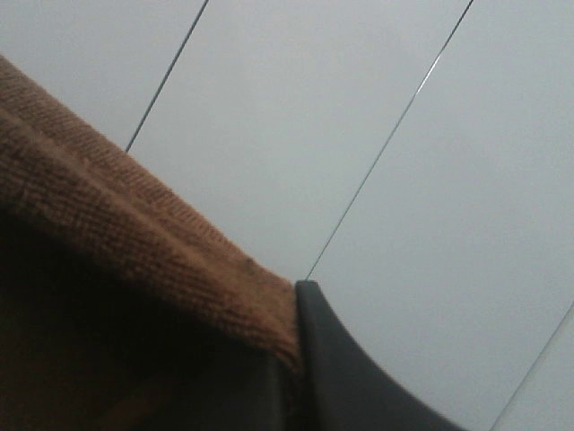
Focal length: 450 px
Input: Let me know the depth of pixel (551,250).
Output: It's roughly 54.2 cm from the lens.
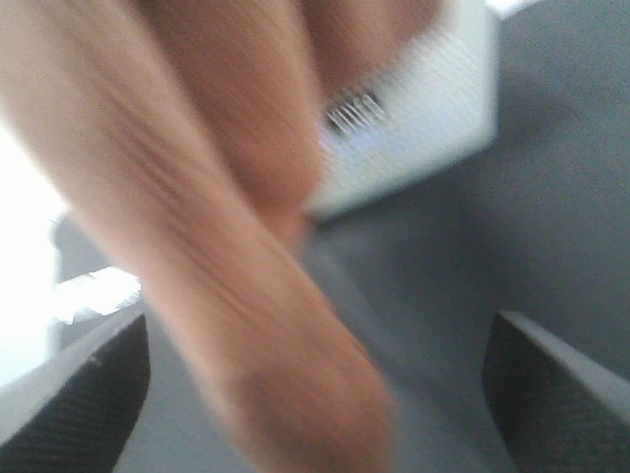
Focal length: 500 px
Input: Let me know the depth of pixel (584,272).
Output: It's roughly 38.2 cm from the lens.
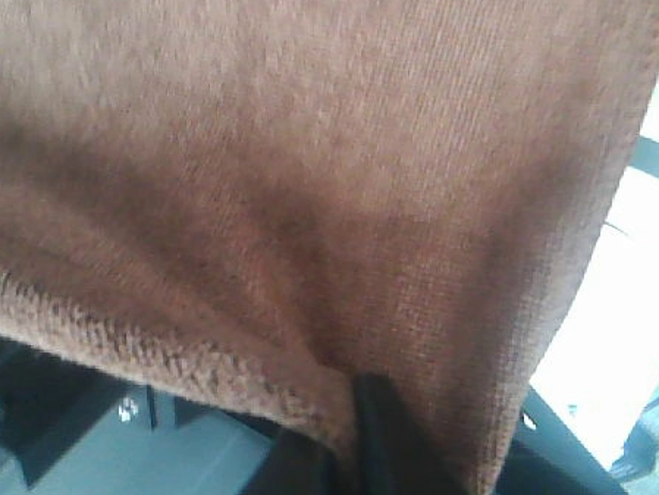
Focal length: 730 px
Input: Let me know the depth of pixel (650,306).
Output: It's roughly 43.6 cm from the lens.
